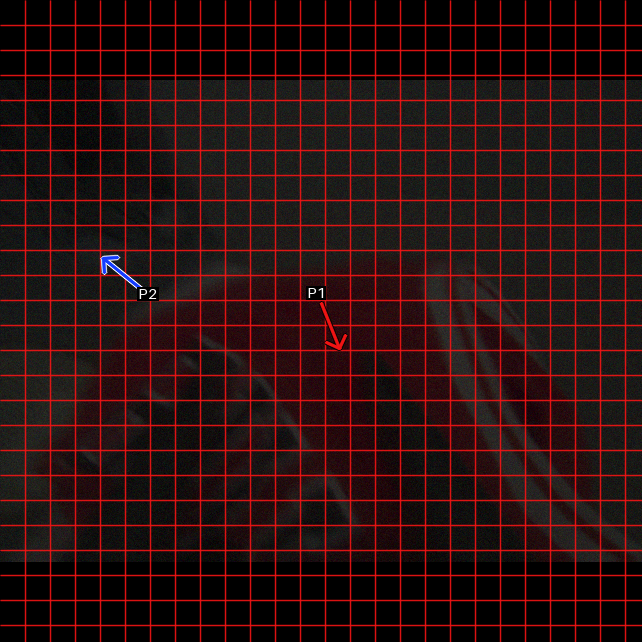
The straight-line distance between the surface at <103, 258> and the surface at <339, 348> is 891 mm.
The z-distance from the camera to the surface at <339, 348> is 122 mm.
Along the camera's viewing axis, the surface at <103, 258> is 796 mm out.
